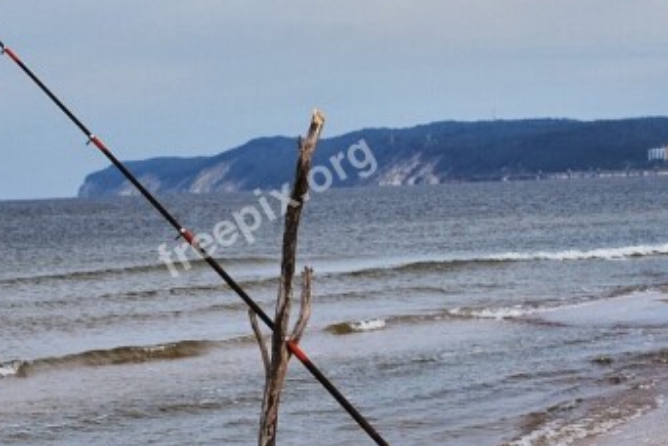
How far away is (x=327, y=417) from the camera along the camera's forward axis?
19123mm

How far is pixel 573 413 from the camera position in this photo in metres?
18.5

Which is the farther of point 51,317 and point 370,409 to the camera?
point 51,317

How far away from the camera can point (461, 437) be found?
1710cm

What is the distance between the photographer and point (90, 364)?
26.4 m

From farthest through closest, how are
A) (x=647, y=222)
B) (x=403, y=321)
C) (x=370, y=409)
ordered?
(x=647, y=222) > (x=403, y=321) > (x=370, y=409)

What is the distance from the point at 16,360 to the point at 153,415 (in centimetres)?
785

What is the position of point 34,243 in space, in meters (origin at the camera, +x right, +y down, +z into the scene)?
(-17.38, 1.20, 77.67)

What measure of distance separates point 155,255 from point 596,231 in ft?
78.2

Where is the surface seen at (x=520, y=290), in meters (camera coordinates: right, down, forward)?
(5.57, 2.02, 40.18)

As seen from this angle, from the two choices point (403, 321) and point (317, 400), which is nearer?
point (317, 400)

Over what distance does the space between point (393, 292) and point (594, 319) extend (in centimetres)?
1037

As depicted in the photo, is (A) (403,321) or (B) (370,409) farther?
(A) (403,321)

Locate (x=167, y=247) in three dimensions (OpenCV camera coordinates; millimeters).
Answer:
(-8164, 1208, 65591)

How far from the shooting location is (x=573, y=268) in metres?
47.2

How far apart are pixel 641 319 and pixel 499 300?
727cm

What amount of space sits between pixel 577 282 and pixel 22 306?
55.6ft

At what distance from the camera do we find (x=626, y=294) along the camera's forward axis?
37.6m

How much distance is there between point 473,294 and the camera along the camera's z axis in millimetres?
39286

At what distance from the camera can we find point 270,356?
7406mm

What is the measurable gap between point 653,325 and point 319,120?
23535 millimetres

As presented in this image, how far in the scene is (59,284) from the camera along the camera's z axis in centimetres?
4639

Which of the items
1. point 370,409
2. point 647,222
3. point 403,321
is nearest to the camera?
point 370,409
